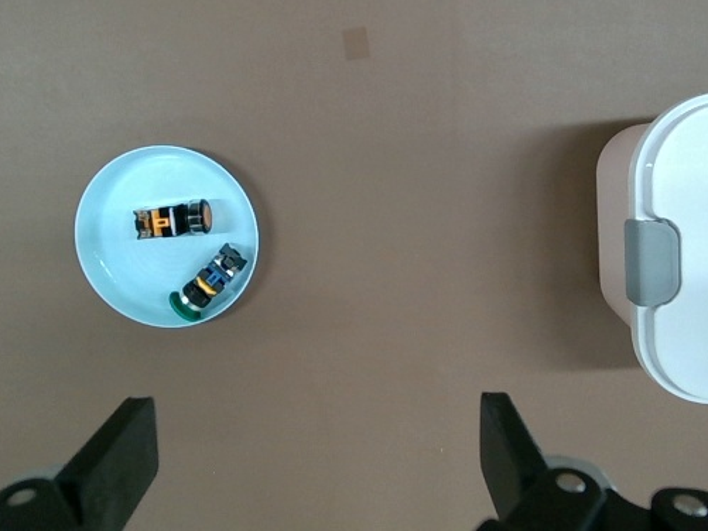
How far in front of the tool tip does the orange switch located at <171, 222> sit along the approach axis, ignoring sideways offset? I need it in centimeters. Around 35.8 cm
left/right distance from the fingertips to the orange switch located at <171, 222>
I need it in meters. 0.166 m to the left
